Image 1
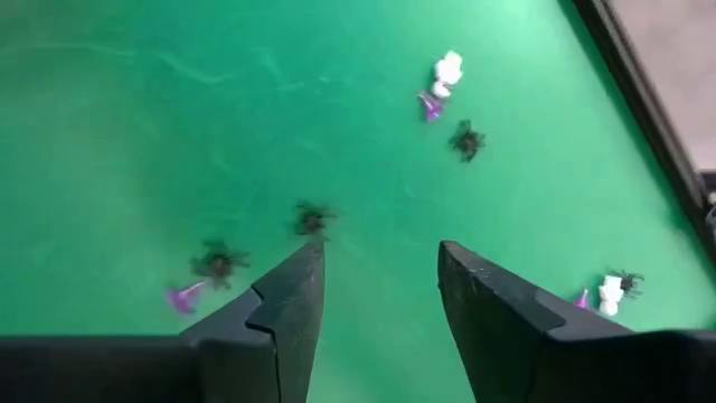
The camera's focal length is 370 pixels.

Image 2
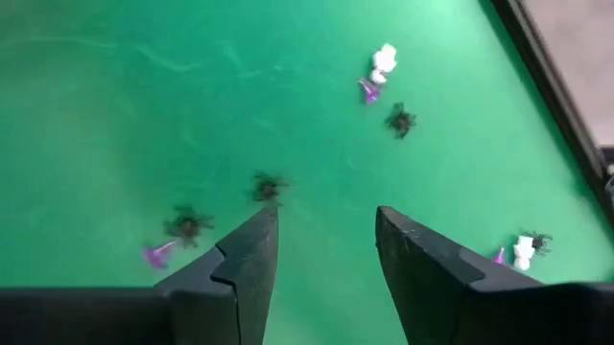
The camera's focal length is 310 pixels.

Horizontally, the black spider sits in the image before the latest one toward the right.
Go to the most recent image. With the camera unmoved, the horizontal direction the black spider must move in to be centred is left.
